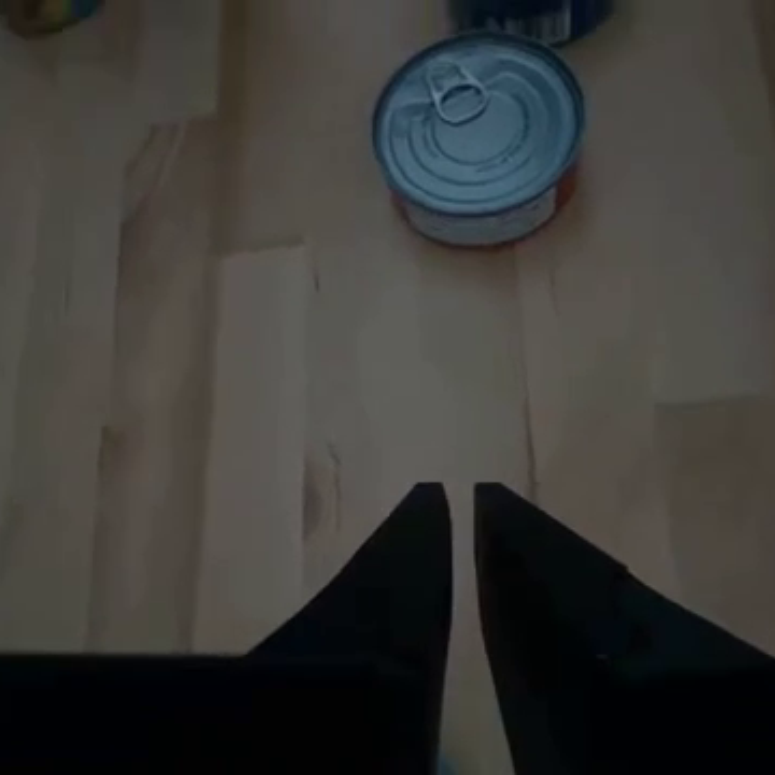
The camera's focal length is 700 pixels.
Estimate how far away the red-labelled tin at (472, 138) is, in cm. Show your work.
Actual size ~ 8.4 cm
Edges: (372, 118), (575, 159)
Size in the image = sqrt((575 - 372)**2 + (159 - 118)**2) = 207 px
Depth = focal length * actual size / size in the image = 700 * 8.4 / 207 = 28.4 cm
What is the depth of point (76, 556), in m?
0.294
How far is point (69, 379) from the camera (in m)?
0.318
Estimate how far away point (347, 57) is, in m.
0.340
